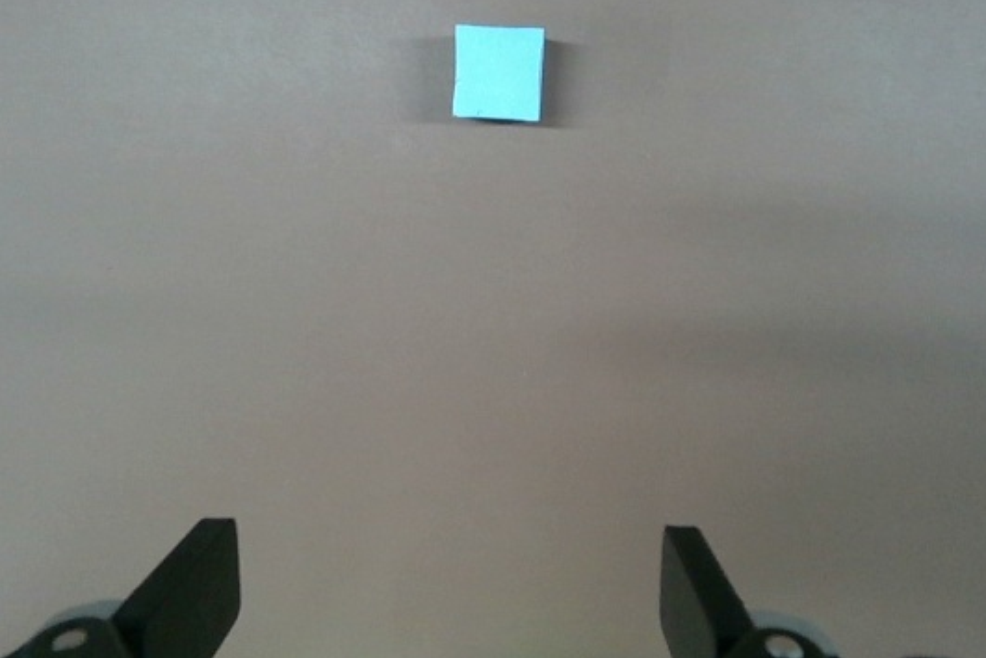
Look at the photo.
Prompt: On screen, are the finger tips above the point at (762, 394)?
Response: No.

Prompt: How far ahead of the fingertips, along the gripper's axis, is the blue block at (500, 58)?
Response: Roughly 0.329 metres.

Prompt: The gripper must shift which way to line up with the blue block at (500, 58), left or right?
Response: Right, that's it.

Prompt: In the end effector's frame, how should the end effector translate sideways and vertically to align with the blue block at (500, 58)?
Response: It's 0.013 metres right and 0.190 metres up in the gripper's frame.

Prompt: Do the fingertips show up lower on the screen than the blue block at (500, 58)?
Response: Yes.

